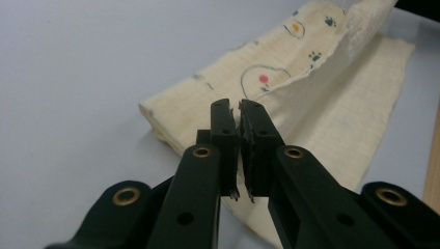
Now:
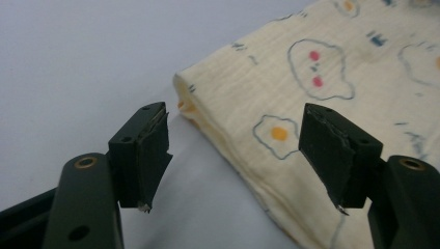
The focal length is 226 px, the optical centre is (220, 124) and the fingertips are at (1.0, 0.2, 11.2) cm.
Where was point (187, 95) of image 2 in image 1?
[151, 120]
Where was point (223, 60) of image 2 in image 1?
[182, 89]
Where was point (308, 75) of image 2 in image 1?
[257, 94]
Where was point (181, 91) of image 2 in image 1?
[147, 117]
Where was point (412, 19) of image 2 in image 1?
[347, 36]
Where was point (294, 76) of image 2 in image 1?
[244, 96]
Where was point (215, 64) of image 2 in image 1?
[173, 93]
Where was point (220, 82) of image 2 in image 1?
[178, 106]
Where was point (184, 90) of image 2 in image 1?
[148, 116]
